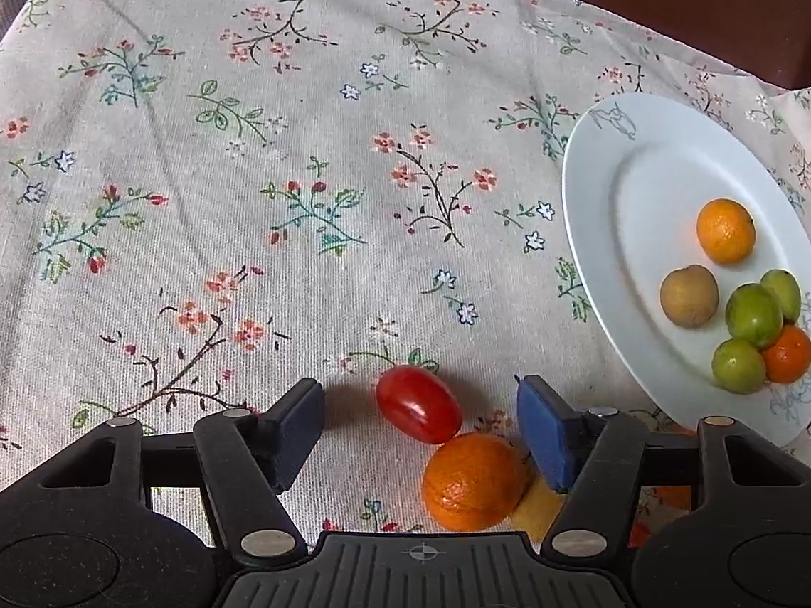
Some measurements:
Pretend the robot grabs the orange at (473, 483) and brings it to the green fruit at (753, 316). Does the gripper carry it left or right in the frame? right
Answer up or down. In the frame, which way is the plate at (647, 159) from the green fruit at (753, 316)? up
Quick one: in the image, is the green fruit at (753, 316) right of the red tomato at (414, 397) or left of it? right
